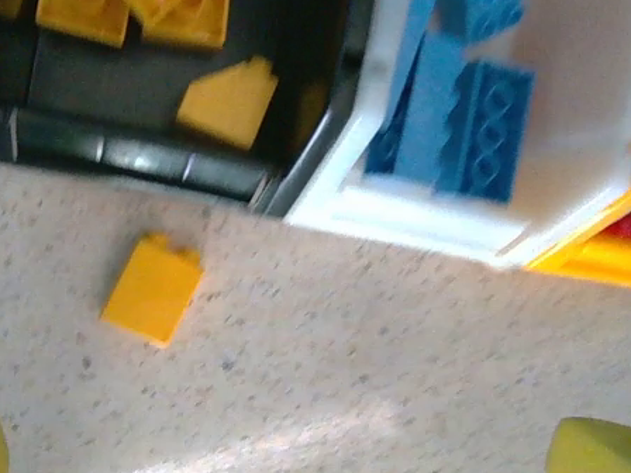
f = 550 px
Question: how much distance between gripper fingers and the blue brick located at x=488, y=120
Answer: 20.9 centimeters

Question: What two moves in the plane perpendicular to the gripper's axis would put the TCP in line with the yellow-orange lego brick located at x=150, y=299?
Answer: 5.3 centimeters to the left and 5.4 centimeters down

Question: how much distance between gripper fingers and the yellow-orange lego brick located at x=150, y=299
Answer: 14.9 centimeters

